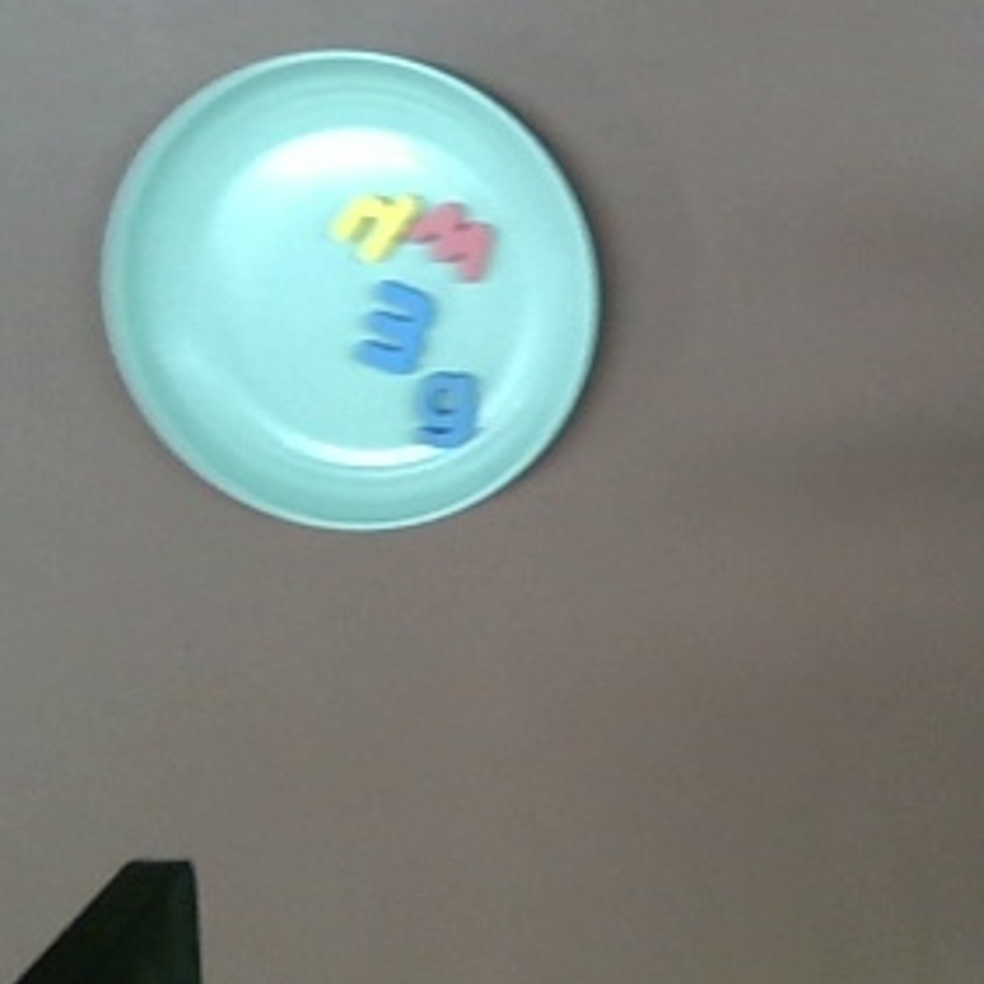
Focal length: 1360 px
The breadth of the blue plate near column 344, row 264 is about 20.1 cm.
